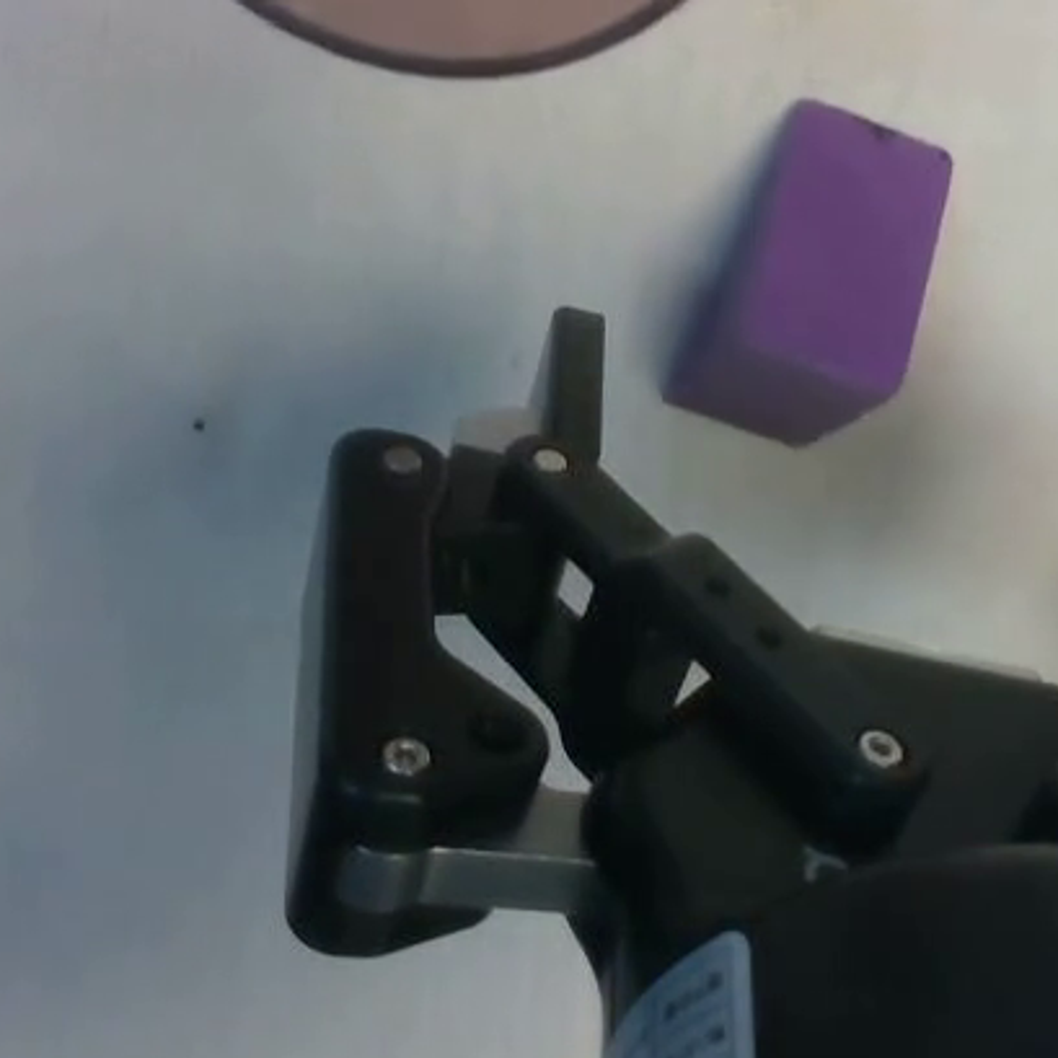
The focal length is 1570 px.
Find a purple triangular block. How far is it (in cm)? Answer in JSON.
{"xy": [810, 267], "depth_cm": 24.5}
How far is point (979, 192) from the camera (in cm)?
26.4
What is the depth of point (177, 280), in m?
0.27
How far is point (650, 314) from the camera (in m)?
0.28
